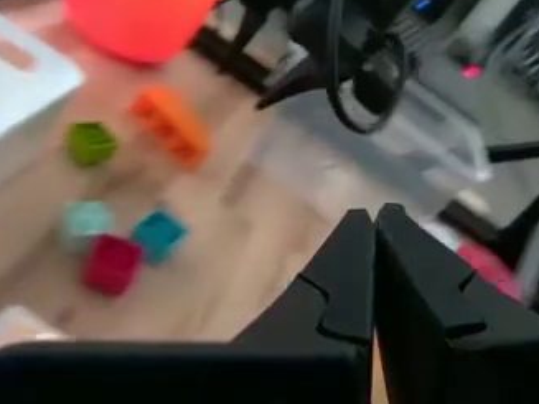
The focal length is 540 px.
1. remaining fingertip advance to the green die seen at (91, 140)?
Roughly 32.0 centimetres.
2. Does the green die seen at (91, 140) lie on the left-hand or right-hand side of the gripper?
Left.
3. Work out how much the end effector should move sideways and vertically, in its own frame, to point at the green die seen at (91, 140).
20.1 centimetres to the left; 10.1 centimetres down.
